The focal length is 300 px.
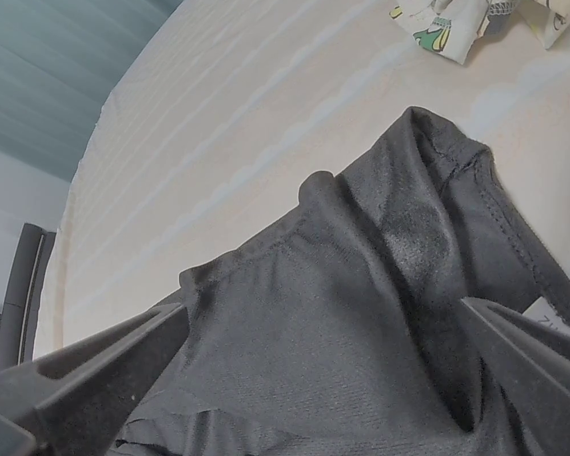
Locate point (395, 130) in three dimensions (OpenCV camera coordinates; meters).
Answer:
(0.053, -0.046, 0.131)

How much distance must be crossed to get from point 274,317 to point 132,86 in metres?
0.942

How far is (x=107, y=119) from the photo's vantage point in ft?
3.120

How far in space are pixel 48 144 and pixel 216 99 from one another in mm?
2231

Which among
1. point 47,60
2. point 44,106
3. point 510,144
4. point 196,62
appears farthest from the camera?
point 44,106

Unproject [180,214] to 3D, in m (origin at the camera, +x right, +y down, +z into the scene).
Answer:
(-0.104, -0.012, 0.292)

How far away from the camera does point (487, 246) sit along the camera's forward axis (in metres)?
0.106

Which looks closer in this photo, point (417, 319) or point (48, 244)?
point (417, 319)

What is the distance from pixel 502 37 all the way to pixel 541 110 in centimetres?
5.2

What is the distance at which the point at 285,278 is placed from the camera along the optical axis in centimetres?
16.8

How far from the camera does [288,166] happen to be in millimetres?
203

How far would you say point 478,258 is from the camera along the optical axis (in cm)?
10.8

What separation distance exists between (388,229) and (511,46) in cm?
11.8

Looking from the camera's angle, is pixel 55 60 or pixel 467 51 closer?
pixel 467 51

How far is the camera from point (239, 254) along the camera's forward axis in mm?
203

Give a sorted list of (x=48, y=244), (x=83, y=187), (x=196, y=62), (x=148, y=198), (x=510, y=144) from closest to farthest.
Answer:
(x=510, y=144) < (x=148, y=198) < (x=196, y=62) < (x=83, y=187) < (x=48, y=244)

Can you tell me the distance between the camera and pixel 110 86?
1.495 metres

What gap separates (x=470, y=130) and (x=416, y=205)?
4.7cm

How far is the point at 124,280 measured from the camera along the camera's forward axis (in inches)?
13.85

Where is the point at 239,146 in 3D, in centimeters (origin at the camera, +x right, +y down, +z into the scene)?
(-4.0, -7.0, 25.3)

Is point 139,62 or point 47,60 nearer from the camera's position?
point 139,62

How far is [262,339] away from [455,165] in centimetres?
13.5

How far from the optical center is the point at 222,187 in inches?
9.98
